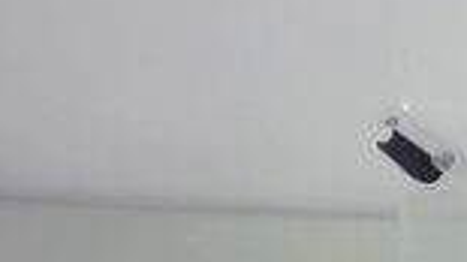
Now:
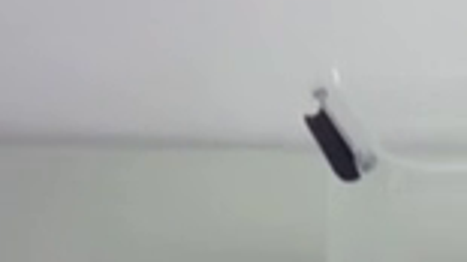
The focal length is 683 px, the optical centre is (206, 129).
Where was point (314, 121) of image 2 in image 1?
[389, 145]
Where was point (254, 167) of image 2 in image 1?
[324, 231]
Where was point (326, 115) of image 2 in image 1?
[401, 136]
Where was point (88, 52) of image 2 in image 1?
[154, 115]
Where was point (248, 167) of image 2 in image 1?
[312, 231]
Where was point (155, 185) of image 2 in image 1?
[218, 243]
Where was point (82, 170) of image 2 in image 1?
[144, 228]
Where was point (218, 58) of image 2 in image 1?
[282, 124]
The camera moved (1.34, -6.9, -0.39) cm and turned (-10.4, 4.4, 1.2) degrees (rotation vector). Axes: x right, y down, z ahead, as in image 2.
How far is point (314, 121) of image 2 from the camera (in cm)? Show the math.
In image 1: (389, 145)
Lens distortion: small
With the camera's turn undone = (389, 145) rotated by (10.4, -4.4, -1.2) degrees = (335, 18)
Parallax in y = 18 - 121 = -103 px
Pixels from centre = 18 - 129 = -111 px
Depth = (focal length * move down - pixels from centre * move ahead) / parallax = (683 * (-6.9) - (-111) * (-0.39)) / (-103) = (-4712.7 - 43.29) / (-103) = -4755.99 / (-103) = 46.2 cm
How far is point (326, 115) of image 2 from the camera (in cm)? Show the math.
In image 1: (401, 136)
Lens distortion: too large to triangulate
Depth by eye ~ 44.8 cm
